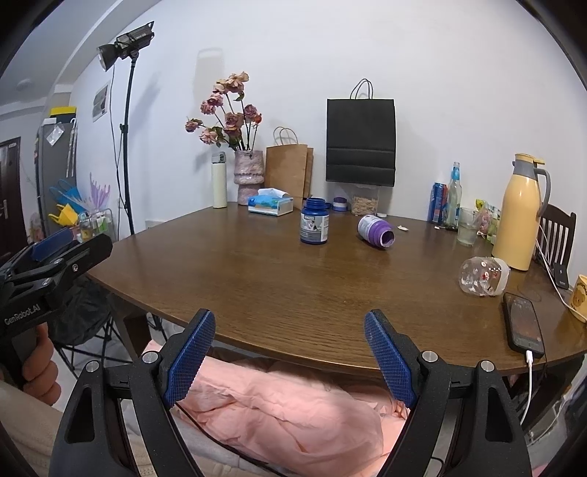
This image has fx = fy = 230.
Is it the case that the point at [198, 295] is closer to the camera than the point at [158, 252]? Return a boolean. true
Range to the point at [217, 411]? 0.246 m
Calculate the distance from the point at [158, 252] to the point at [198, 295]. 0.221 m
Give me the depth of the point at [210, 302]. 0.288 m
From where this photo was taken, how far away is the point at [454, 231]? 0.684 m
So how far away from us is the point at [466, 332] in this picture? 0.212 m
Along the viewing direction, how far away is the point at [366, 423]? 0.178 m
